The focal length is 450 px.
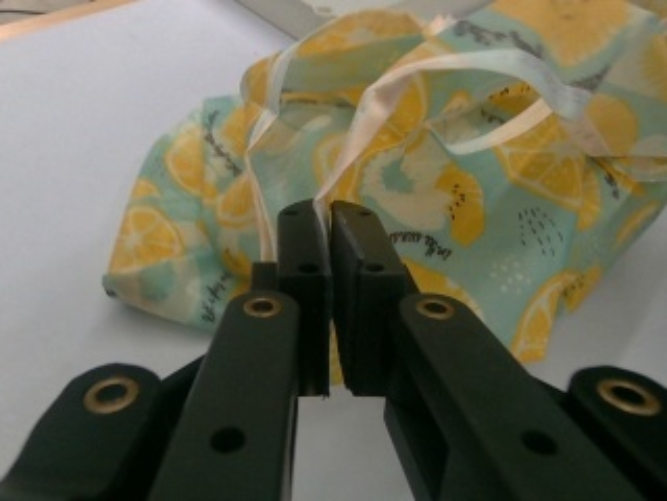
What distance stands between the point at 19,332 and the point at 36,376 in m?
0.03

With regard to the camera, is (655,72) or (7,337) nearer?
(655,72)

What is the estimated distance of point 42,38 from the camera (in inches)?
13.33

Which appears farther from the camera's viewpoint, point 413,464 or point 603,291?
point 603,291

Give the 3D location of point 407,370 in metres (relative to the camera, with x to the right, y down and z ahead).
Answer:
(0.012, 0.019, 0.075)

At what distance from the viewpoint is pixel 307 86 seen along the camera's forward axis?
0.16 meters

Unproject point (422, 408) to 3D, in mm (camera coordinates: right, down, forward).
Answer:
(14, 25, 73)

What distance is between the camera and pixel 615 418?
60mm

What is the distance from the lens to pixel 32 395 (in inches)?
7.07

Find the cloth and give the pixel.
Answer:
(392,178)

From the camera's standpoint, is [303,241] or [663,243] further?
[663,243]

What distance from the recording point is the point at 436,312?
0.08 meters

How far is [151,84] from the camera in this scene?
12.73 inches

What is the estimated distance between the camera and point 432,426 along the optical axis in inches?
2.83

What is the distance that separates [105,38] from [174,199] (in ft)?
0.70

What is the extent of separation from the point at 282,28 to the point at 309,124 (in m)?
0.28

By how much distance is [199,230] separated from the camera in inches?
9.02

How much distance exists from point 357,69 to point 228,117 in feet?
0.38
